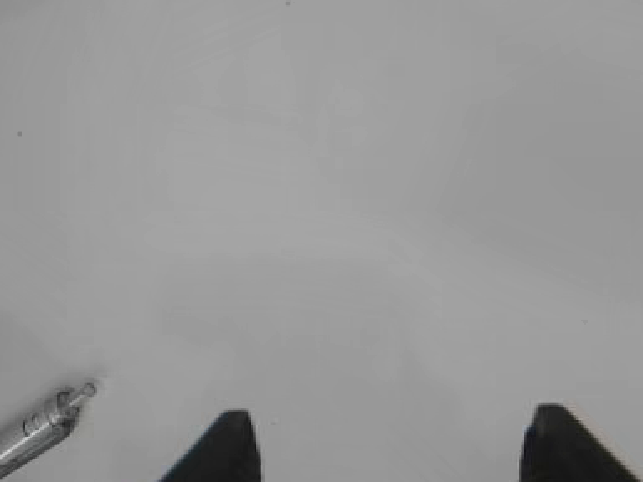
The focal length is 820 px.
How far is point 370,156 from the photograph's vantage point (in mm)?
285

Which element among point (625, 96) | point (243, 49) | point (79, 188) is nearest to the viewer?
point (625, 96)

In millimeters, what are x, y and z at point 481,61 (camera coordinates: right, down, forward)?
(53, -59, 270)

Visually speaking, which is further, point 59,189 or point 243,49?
point 59,189

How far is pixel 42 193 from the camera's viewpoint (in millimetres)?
319

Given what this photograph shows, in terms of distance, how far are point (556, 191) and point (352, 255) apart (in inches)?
2.94

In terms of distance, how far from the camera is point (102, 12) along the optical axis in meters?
0.299

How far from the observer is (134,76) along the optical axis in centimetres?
30.1

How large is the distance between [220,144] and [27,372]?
124 millimetres

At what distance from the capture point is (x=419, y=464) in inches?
11.95

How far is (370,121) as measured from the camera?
283mm

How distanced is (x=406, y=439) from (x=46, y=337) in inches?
5.73

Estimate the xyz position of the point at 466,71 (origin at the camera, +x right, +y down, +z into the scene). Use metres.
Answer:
(0.048, -0.056, 0.271)

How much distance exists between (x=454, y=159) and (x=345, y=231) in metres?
0.046

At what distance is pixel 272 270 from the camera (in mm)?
302

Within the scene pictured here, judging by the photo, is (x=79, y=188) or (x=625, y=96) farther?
(x=79, y=188)

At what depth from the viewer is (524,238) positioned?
0.277 meters

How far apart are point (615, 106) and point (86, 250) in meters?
0.198

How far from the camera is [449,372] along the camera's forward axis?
0.962 ft

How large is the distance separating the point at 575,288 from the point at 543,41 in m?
0.084

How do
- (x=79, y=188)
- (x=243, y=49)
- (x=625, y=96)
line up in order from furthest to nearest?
(x=79, y=188), (x=243, y=49), (x=625, y=96)

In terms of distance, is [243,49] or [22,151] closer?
[243,49]

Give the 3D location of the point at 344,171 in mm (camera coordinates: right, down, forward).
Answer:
(8, -24, 289)
